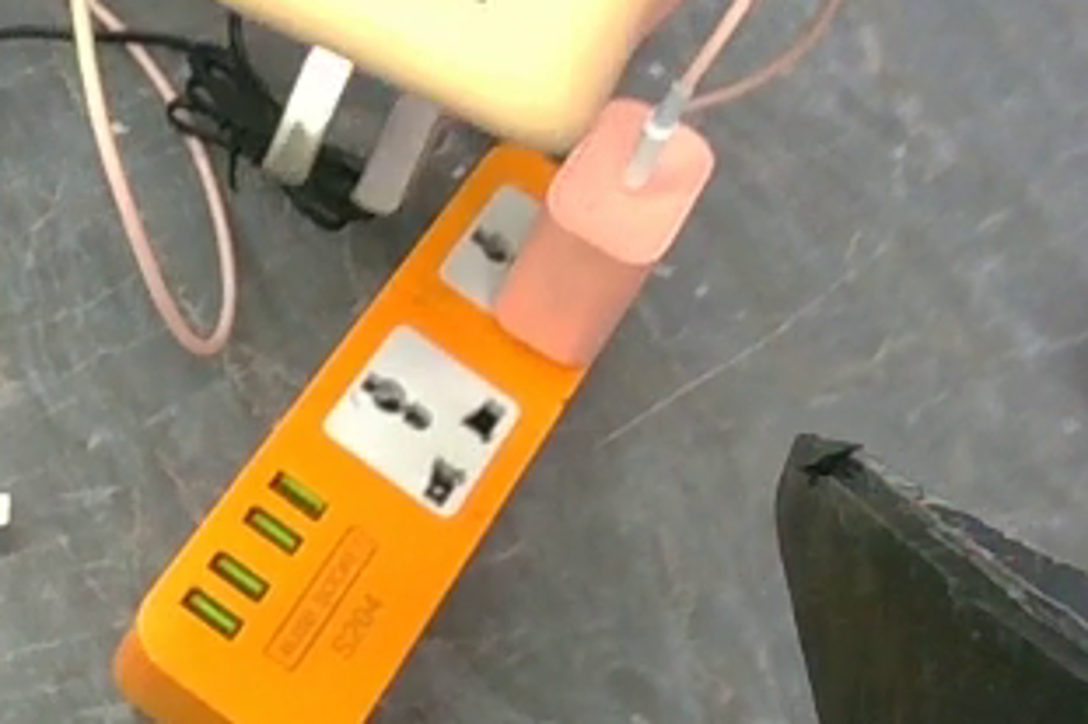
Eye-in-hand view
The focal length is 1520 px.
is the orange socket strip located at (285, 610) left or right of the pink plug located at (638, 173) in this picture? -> Left.
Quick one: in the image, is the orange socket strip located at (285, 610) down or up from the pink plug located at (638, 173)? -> Down.
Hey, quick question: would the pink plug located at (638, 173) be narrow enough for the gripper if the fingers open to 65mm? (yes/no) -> Yes.
